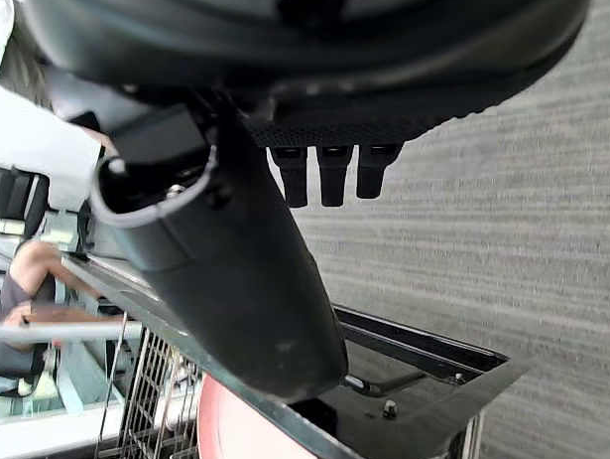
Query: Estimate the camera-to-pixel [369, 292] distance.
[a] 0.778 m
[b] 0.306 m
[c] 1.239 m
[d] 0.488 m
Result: [a]
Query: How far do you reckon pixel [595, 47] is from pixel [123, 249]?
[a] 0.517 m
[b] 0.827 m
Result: [b]
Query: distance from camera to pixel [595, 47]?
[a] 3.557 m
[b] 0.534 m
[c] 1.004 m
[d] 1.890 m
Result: [b]
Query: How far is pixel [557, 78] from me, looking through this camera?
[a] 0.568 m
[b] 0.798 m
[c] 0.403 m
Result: [a]
